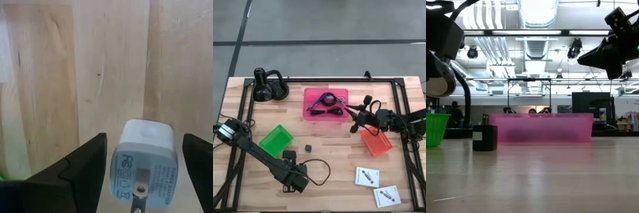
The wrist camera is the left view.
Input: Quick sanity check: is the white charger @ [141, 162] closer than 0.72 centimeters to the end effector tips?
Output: No
